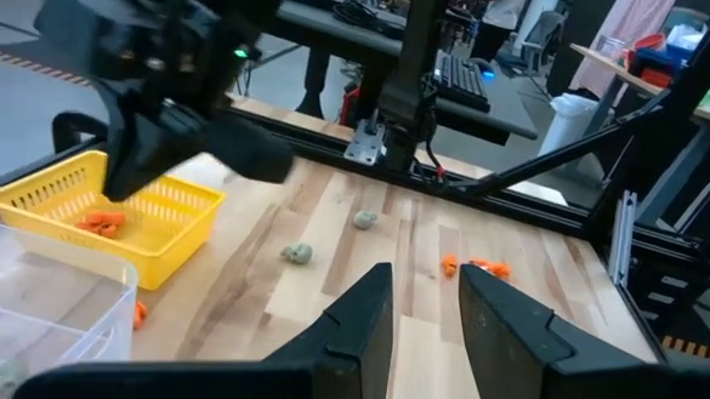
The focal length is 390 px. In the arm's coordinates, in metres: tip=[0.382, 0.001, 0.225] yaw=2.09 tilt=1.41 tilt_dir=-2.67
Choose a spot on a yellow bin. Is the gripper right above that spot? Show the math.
Yellow bin: pixel (46, 201)
Spot straight below the gripper: below the picture
Gap right in the picture ~ -0.295 m
Gap up in the picture ~ 0.234 m
Picture right, in the arm's axes = (cos(yaw), sin(yaw)) = (cos(2.09), sin(2.09)) = (-0.496, 0.868)
Picture up, in the arm's axes = (-sin(yaw), cos(yaw)) = (-0.868, -0.496)
Move = gap right * picture right + gap up * picture up = -0.295 * (-0.496, 0.868) + 0.234 * (-0.868, -0.496) = (-0.057, -0.372) m
New position = tip + move = (0.382, 0.001) + (-0.057, -0.372) = (0.325, -0.371) m
Distance to move = sqrt((-0.057)**2 + (-0.372)**2) = 0.376 m
Lined up (within 0.02 m)? 0.376 >= 0.02, so no
